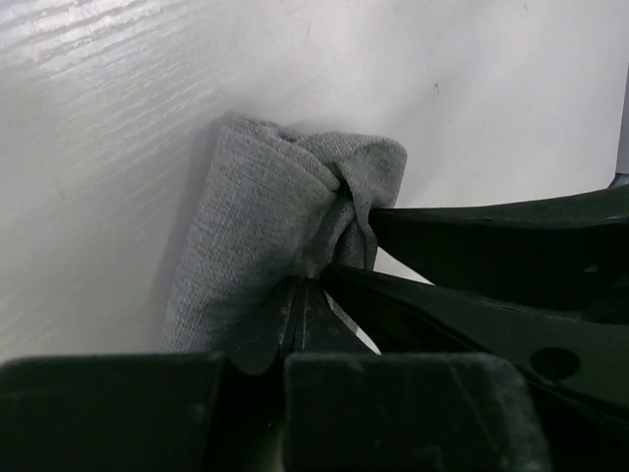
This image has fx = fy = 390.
am i right that the napkin at (256, 226) is further from camera than pixel (369, 422)
yes
Which of pixel (255, 331) and pixel (238, 286) is the camera farther from?
pixel (238, 286)
I want to know how far the napkin at (256, 226) is from pixel (415, 457). (in centimeters)
9 centimetres
